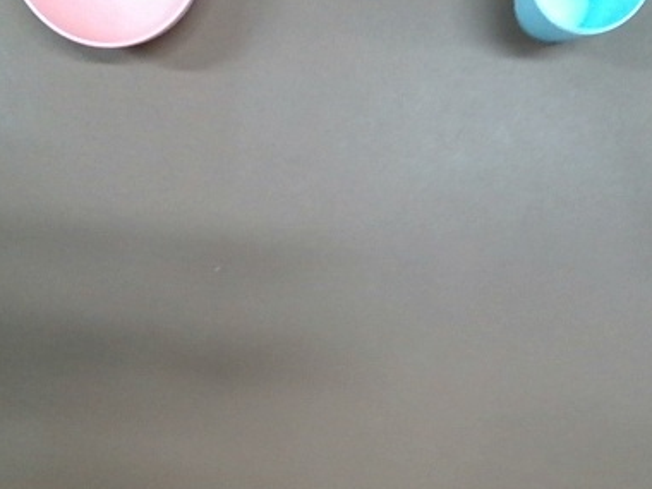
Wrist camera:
Question: What depth does the camera see pixel <479, 242> at? I need it in inches. Roughly is fine. Return JSON.
Answer: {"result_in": 20}

Question: What depth does the camera see pixel <446, 443> at? I need it in inches. Roughly is fine. Return JSON.
Answer: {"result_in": 21}

Question: What depth does the camera see pixel <247, 428> at? I need it in inches. Roughly is fine. Return JSON.
Answer: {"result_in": 21}

Question: What depth does the camera see pixel <62, 446> at? I need it in inches. Roughly is fine. Return JSON.
Answer: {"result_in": 22}

